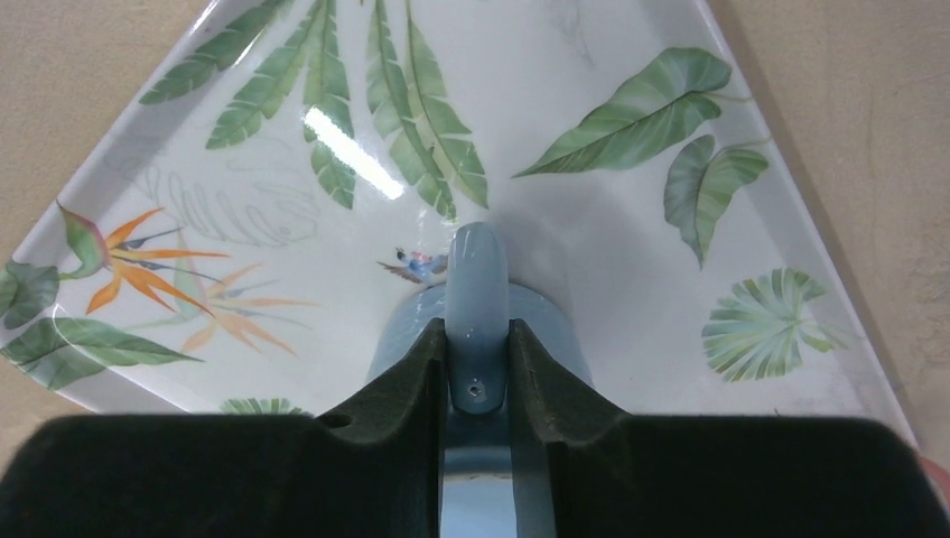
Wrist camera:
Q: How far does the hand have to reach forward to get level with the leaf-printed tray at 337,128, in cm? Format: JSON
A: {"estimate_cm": 6.4}
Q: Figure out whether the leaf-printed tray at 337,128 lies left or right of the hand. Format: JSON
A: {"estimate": "left"}
